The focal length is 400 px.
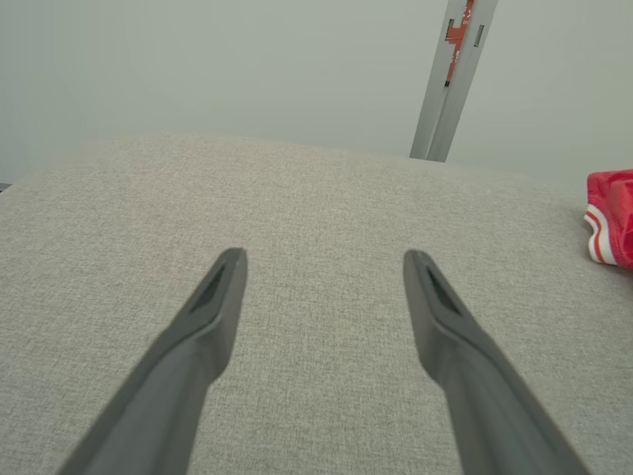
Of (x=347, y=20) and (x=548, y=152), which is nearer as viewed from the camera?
(x=347, y=20)

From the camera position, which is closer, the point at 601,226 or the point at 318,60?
the point at 601,226

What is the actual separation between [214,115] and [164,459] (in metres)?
0.775

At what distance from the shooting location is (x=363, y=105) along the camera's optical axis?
0.749m

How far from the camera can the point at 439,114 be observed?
0.754 metres

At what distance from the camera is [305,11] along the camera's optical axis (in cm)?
66.6

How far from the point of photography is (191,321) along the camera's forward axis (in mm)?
81

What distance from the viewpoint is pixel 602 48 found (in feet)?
2.220

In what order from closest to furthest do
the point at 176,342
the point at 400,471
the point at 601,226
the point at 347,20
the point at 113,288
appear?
the point at 176,342, the point at 400,471, the point at 113,288, the point at 601,226, the point at 347,20

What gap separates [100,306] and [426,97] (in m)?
0.679

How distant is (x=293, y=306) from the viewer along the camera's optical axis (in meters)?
0.244

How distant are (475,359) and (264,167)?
352 mm

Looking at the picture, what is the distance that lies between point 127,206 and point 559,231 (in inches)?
14.58

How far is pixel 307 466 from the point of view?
0.175 meters

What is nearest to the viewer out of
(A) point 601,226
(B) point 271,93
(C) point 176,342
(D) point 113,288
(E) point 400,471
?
(C) point 176,342

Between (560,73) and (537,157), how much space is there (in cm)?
16.1

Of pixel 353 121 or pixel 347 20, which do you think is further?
pixel 353 121

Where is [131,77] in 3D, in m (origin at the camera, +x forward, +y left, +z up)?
(0.730, 0.345, 0.299)

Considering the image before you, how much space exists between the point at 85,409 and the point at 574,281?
0.324 meters

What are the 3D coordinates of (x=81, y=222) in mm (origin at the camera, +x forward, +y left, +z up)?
(297, 179, 12)

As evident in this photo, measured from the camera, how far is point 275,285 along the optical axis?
10.09 inches

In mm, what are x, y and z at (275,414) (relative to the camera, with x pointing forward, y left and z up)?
(191, 20, -87)

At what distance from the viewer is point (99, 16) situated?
673 mm
